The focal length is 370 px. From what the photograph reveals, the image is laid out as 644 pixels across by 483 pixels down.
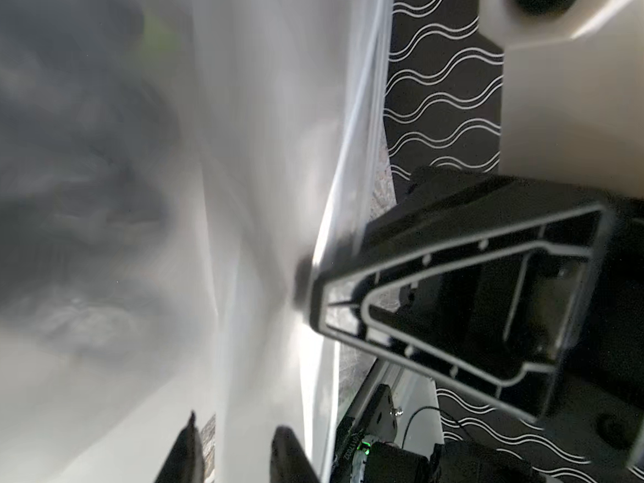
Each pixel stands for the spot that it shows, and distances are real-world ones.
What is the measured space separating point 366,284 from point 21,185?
0.143 meters

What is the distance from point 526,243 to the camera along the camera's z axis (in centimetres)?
12.7

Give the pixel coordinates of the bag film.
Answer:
(261, 157)

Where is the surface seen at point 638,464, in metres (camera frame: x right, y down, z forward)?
(0.094, 0.065, 0.140)

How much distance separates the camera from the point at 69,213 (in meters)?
0.149

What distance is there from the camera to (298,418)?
14.4cm

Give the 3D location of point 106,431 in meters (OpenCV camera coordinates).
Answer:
(-0.108, 0.090, 0.167)

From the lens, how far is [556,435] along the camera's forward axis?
152mm

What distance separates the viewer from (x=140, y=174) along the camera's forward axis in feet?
0.603

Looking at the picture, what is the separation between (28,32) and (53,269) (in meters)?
0.097

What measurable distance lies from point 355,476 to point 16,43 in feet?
1.405

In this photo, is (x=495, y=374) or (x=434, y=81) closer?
(x=495, y=374)

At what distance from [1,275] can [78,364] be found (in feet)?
0.174

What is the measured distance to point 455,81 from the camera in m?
0.534

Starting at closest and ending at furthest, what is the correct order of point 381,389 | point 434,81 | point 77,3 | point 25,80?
point 25,80, point 77,3, point 381,389, point 434,81

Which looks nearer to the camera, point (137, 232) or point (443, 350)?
point (443, 350)

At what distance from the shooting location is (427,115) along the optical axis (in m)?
0.561

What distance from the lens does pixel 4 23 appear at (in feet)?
0.412
